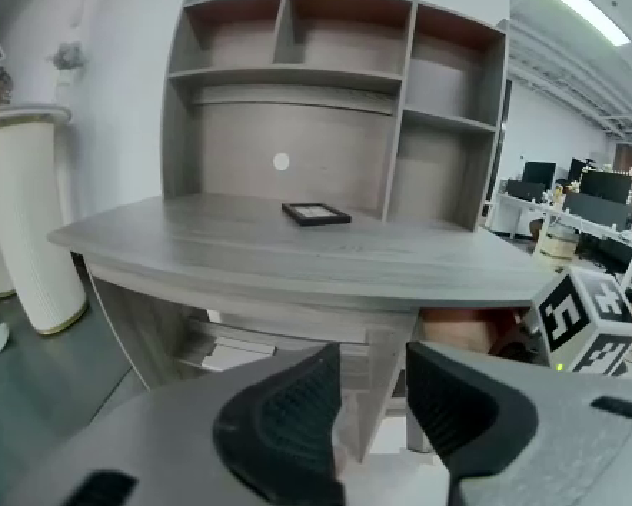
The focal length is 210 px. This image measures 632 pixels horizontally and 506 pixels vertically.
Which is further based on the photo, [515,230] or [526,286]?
[515,230]

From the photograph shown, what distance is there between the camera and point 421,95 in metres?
0.471

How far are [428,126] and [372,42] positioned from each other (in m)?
0.297

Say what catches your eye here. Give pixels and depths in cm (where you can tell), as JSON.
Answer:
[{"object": "white bin", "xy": [27, 217]}, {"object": "desk", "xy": [272, 247], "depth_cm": 32.6}]

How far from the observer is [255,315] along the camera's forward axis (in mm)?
262

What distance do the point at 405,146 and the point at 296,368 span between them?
0.626 m

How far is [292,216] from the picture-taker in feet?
1.574

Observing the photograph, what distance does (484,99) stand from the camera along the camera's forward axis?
1.296ft

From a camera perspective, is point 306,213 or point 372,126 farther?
point 372,126

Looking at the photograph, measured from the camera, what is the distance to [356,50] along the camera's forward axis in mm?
458

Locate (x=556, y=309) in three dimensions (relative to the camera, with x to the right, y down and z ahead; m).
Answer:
(0.200, 0.055, 0.111)

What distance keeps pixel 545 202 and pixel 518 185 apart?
1.836 ft

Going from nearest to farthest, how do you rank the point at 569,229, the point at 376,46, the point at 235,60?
the point at 376,46
the point at 235,60
the point at 569,229

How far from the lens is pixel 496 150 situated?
2410 mm

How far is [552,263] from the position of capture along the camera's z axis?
163.2 centimetres

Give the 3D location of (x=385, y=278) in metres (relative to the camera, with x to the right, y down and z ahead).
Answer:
(0.083, 0.031, 0.253)

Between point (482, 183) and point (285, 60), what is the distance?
2.024 feet

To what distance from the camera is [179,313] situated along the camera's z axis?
681 mm
